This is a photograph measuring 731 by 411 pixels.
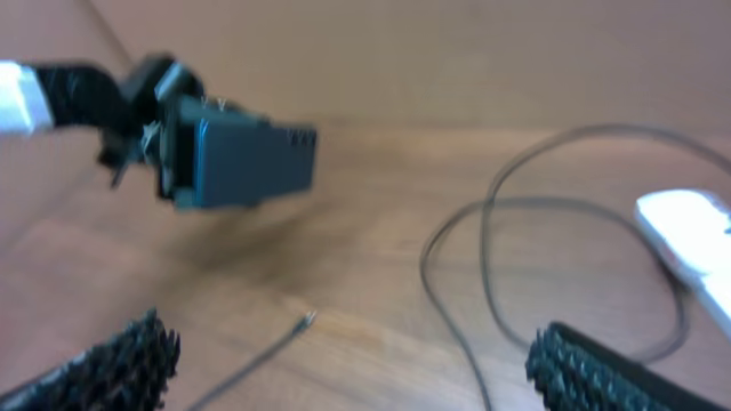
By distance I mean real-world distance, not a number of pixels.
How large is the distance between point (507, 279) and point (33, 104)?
1.622 feet

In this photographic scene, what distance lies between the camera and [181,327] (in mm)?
505

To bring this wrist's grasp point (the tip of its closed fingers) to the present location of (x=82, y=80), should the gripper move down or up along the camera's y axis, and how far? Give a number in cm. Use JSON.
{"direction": "up", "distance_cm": 14.9}

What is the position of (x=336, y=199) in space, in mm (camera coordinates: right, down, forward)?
(-42, -8, 598)

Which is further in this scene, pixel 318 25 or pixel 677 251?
pixel 318 25

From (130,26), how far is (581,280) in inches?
39.08

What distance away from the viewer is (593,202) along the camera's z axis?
0.46 m

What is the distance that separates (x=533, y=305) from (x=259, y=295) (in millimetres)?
343

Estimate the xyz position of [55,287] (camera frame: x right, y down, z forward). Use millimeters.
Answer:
(-536, 145, 640)

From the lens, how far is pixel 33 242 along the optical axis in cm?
76.2

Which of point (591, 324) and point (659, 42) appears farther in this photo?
point (659, 42)

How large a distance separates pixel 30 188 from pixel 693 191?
120.9 cm

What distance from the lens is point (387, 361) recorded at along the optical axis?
1.302ft

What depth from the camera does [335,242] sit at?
1.753 feet

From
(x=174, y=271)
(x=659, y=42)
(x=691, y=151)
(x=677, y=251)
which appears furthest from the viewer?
(x=174, y=271)

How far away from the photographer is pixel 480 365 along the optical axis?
0.37m

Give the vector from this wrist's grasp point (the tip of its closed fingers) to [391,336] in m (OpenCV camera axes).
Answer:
(0.033, 0.114, 0.321)

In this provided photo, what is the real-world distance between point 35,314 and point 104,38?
2.148ft

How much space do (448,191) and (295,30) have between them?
0.39 m

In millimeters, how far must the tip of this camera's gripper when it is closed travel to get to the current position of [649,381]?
59

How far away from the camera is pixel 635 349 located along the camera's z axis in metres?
0.34

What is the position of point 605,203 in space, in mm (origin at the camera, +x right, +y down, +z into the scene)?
(302, 0, 457)

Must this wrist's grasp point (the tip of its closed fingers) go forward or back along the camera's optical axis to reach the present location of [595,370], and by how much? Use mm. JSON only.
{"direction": "back", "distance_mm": 21}

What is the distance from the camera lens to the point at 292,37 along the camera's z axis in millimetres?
653

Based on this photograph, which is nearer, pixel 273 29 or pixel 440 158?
pixel 440 158

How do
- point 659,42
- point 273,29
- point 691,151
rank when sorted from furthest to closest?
point 273,29, point 691,151, point 659,42

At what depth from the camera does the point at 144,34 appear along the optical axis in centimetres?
82.7
